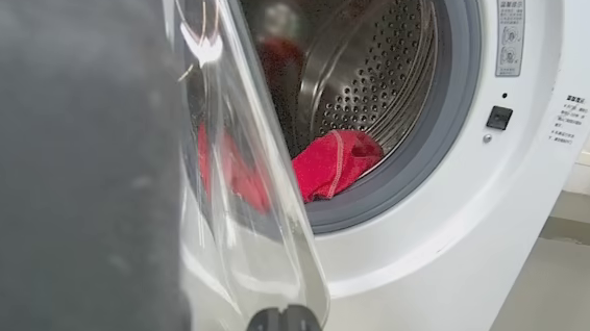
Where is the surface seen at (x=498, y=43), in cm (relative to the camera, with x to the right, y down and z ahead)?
(18.0, -10.8, 46.7)

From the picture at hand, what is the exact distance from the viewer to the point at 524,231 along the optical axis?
528mm

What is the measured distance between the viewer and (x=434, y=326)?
0.572m

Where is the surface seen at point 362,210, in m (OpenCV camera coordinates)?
(0.069, 0.047, 0.525)

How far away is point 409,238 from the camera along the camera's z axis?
21.28 inches

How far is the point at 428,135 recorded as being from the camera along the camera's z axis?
0.497 meters

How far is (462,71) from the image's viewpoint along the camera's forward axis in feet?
1.552

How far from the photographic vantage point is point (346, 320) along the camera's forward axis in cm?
55.8

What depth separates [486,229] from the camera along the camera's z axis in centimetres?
52.3

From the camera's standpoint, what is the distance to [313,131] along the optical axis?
0.815m

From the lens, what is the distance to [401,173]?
51.0 centimetres
